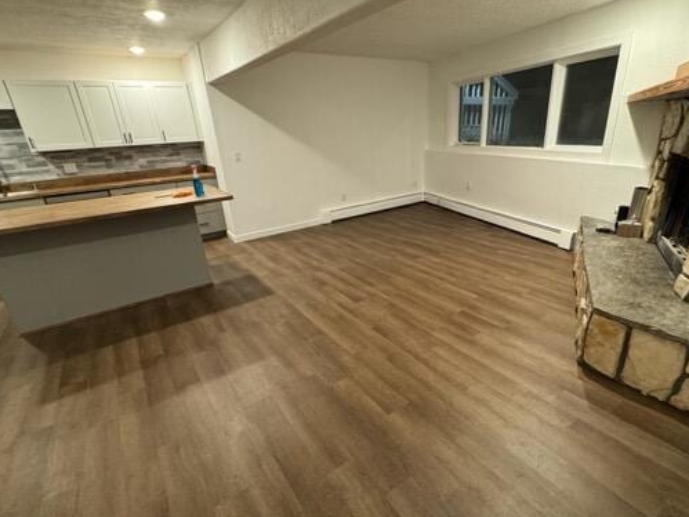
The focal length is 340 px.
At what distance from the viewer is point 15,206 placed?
161 inches

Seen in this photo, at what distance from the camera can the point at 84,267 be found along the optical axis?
122 inches

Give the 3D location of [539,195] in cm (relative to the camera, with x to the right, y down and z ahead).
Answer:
(246, -78, 404)

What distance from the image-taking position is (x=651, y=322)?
165 centimetres

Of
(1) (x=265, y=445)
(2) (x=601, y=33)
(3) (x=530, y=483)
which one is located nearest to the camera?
(3) (x=530, y=483)

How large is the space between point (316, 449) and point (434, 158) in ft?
17.3

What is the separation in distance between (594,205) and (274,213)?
408 cm

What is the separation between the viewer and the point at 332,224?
5504 millimetres

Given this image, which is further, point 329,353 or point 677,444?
point 329,353

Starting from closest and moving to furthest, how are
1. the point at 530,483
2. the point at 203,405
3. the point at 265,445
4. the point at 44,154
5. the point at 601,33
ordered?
the point at 530,483 → the point at 265,445 → the point at 203,405 → the point at 601,33 → the point at 44,154

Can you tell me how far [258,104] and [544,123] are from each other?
143 inches

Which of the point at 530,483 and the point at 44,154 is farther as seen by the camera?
the point at 44,154

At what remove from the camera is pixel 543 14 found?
3284 mm

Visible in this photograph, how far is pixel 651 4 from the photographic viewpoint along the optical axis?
2.77 metres

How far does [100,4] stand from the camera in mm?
2771

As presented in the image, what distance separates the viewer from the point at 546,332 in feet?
7.76

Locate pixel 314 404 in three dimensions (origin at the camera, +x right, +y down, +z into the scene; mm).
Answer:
(-163, 849, 1948)

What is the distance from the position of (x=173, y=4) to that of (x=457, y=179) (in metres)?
4.17

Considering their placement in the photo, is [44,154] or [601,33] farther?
[44,154]

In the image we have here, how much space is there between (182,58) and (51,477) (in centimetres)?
501

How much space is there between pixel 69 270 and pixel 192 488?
2.38m

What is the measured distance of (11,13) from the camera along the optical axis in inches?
115

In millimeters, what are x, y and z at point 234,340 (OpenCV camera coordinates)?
(-827, 636, 2641)
